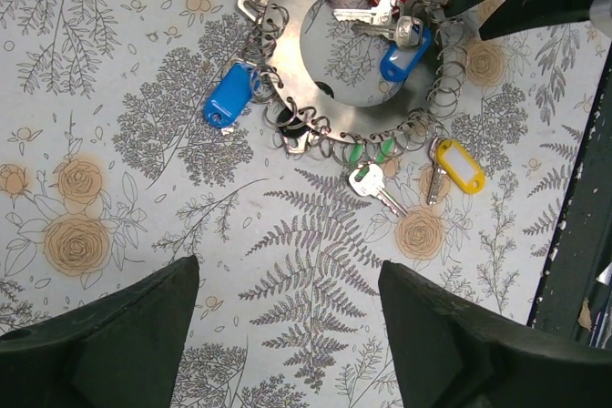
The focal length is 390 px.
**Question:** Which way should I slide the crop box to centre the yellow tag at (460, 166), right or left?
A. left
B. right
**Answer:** B. right

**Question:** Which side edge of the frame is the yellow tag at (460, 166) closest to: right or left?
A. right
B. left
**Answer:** A. right

